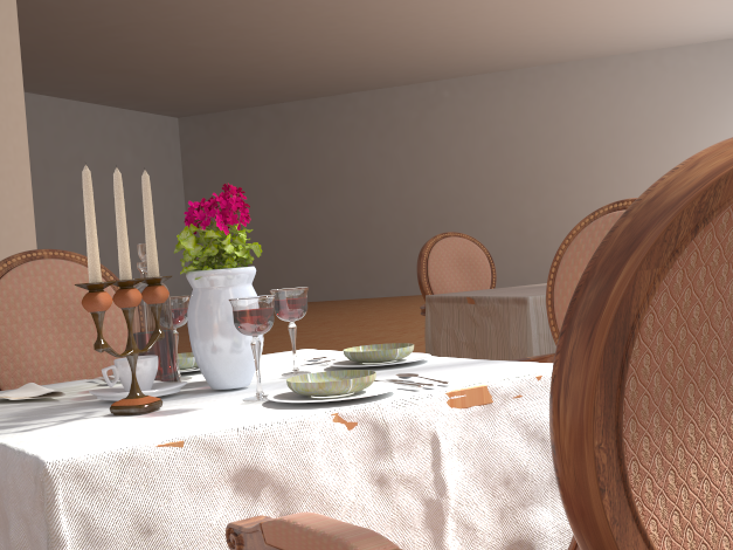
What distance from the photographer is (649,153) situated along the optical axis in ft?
59.3

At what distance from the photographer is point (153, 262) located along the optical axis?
1416 millimetres

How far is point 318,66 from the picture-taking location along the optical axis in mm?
17014

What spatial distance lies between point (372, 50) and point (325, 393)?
15237 mm

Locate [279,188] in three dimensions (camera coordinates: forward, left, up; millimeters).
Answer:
(20794, 1736, 1725)

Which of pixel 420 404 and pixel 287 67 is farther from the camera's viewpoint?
pixel 287 67

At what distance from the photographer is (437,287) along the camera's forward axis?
4.65 m

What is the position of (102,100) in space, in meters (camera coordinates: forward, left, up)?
(18.63, 4.75, 3.14)

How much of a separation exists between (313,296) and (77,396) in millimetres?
19029

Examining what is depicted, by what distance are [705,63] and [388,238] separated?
6523mm

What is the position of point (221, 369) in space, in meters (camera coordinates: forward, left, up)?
(1.49, 0.21, -0.13)

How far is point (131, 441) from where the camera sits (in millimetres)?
1131

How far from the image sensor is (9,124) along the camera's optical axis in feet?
18.6

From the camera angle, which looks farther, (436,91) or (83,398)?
(436,91)

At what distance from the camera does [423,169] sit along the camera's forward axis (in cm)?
1963

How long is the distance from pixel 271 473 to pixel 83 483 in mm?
217

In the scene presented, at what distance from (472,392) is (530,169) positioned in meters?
17.9

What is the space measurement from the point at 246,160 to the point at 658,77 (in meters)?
8.21

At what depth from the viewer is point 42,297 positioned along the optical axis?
229cm

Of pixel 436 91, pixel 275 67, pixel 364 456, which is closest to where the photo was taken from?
pixel 364 456

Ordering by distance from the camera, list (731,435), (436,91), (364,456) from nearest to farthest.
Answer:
(731,435) → (364,456) → (436,91)

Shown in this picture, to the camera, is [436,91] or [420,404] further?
[436,91]

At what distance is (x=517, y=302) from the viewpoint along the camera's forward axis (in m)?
3.48
